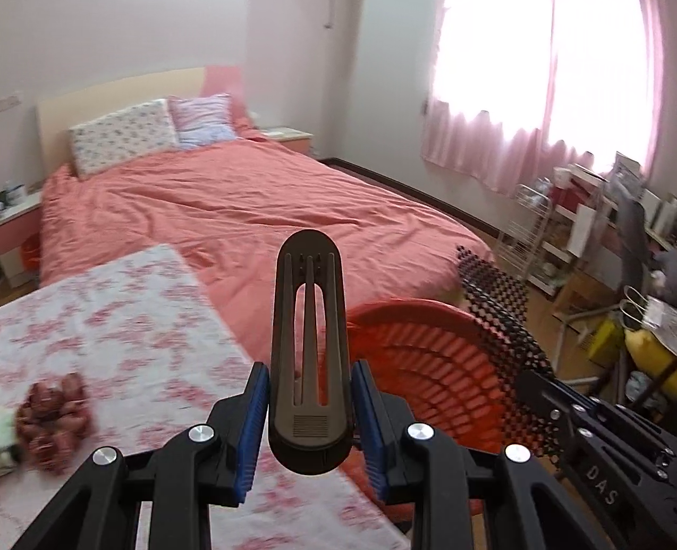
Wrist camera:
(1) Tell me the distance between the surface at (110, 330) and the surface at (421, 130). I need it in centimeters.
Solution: approximately 268.7 cm
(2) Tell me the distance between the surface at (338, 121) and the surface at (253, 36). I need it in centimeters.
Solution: approximately 124.2 cm
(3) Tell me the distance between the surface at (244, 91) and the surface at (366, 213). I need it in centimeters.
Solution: approximately 177.2 cm
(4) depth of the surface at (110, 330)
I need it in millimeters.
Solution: approximately 305 mm
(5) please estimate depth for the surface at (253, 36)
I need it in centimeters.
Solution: approximately 199.5 cm
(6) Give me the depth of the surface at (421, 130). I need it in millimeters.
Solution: approximately 2479 mm
